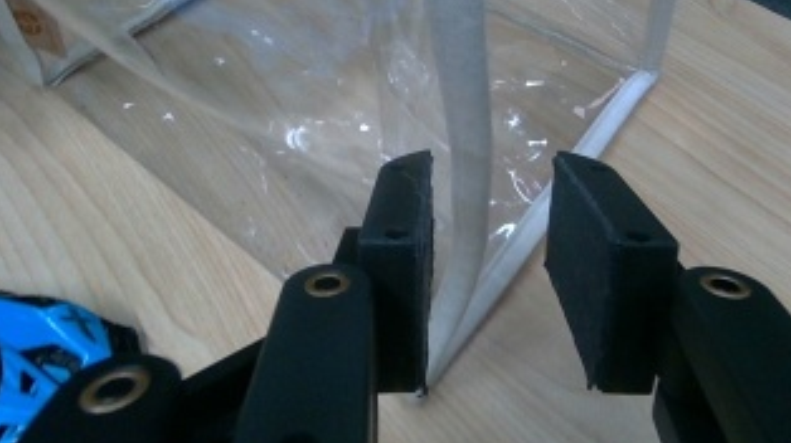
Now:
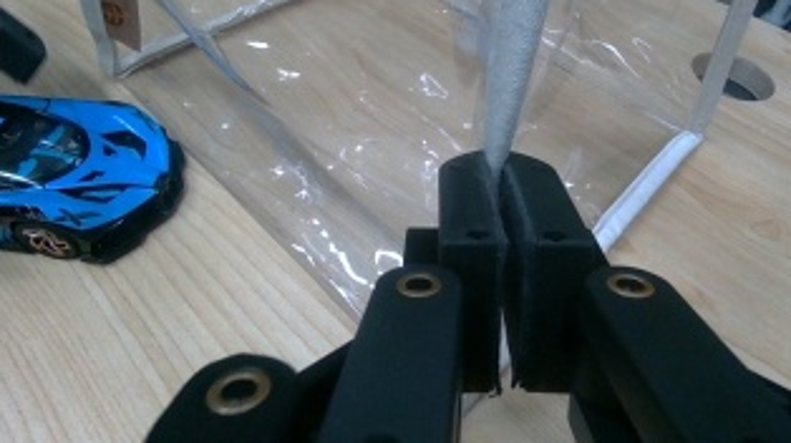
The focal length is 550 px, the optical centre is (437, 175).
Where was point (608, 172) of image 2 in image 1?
hidden
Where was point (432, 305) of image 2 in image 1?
on the gripper
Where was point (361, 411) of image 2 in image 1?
on the gripper
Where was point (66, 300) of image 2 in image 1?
out of view
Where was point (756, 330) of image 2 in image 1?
out of view
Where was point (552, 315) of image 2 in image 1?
on the gripper
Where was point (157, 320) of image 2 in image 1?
out of view
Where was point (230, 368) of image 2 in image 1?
on the gripper
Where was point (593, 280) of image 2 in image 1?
on the gripper
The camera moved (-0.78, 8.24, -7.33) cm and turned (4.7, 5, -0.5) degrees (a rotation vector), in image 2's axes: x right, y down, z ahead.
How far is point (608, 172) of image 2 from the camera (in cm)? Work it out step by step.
Same point in image 1: hidden, so can't triangulate
Estimated depth ≈ 26.4 cm
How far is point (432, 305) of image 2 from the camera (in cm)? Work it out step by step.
Same point in image 1: it moves with the camera, so can't triangulate
Estimated depth ≈ 6.9 cm
